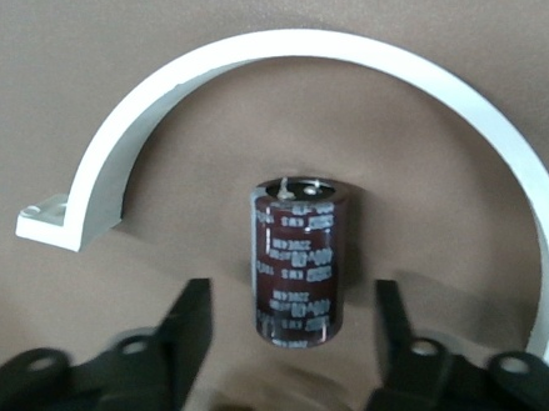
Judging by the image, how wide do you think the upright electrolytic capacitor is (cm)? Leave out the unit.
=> 2.7
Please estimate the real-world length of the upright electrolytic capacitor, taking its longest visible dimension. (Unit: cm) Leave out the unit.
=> 5.2
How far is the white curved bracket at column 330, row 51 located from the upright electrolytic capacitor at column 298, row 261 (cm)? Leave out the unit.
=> 6.1
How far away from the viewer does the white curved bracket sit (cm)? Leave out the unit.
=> 13.2
